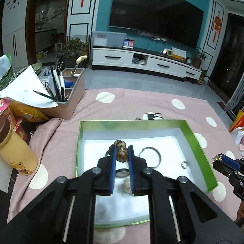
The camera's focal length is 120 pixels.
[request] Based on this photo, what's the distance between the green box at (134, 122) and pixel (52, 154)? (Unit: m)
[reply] 0.217 m
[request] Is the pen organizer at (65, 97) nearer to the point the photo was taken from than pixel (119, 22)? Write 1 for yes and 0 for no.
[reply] 1
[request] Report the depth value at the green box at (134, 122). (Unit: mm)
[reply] 263 mm
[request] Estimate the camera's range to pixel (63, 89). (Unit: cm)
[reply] 29.1 cm
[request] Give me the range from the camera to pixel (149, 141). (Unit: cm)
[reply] 31.1 cm
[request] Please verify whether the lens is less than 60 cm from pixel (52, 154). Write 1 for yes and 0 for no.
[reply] 1
